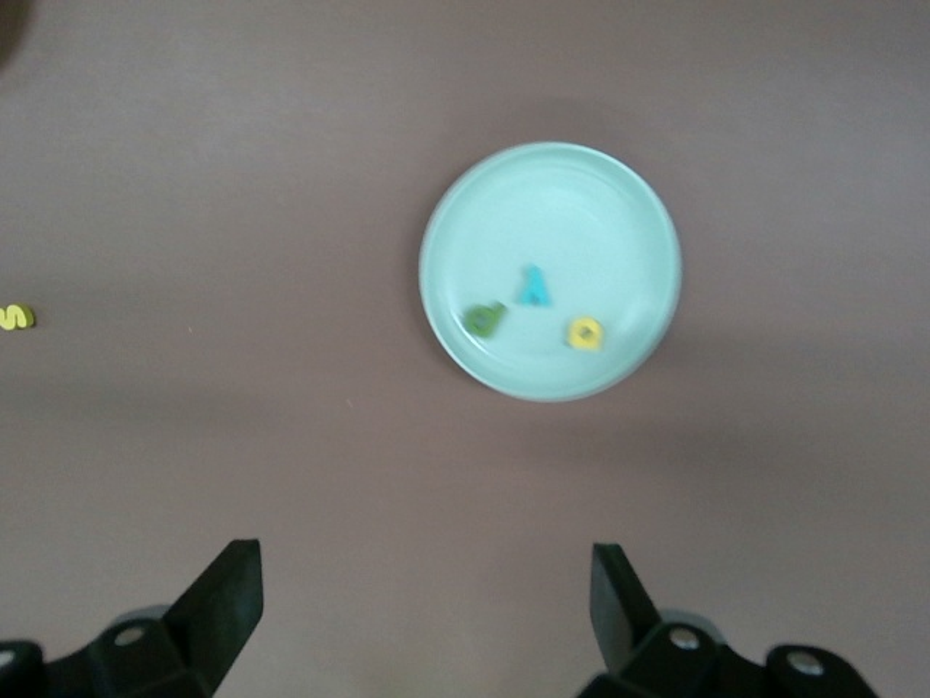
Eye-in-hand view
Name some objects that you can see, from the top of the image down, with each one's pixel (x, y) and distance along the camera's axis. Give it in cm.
1. light blue plate: [534, 239]; 44.6 cm
2. blue letter A: [535, 293]; 45.4 cm
3. yellow letter: [16, 316]; 46.0 cm
4. yellow letter: [586, 333]; 46.2 cm

